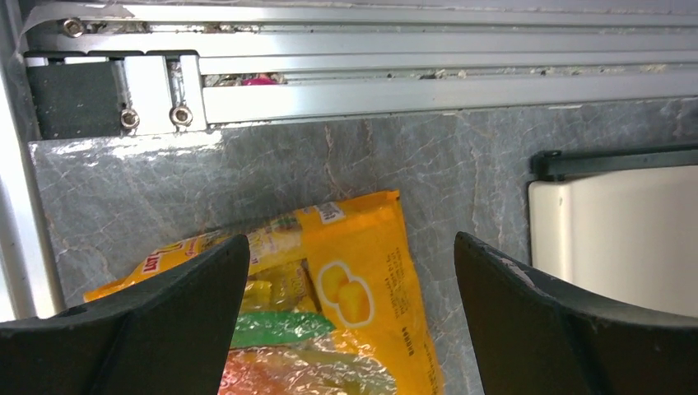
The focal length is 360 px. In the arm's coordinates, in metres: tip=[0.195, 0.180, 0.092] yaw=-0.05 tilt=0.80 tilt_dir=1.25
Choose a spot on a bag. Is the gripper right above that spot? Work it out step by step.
Bag: pixel (362, 288)
Spot straight below the gripper: (337, 231)
Gap right in the image ≈ 0.011 m
Gap up in the image ≈ -0.027 m
Image right, in the arm's axes = (cos(yaw), sin(yaw)) = (cos(-0.05), sin(-0.05)) = (0.999, -0.050)
Image up, in the arm's axes = (-sin(yaw), cos(yaw)) = (0.050, 0.999)
Move = gap right × image right + gap up × image up = 0.011 × (0.999, -0.050) + (-0.027) × (0.050, 0.999) = (0.010, -0.028) m
Target = tip + move = (0.195, 0.180) + (0.010, -0.028) = (0.205, 0.152) m
Distance to move = √(0.010² + (-0.028)²) = 0.030 m
Lined up (within 0.02 m)? 0.030 ≥ 0.02, so no
